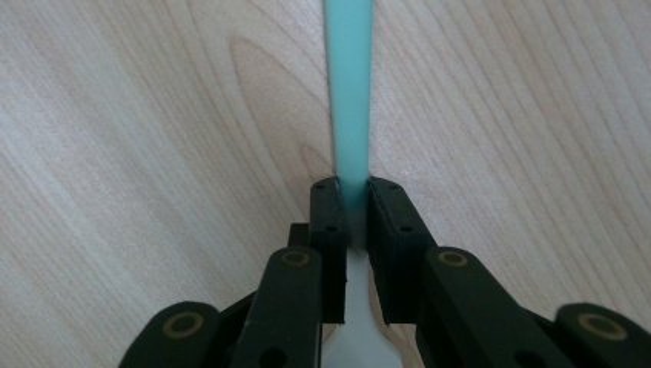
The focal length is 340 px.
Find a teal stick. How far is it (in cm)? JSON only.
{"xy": [355, 78], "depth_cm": 10.2}
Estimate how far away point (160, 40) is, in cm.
10.1
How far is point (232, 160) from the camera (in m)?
0.106
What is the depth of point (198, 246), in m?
0.109
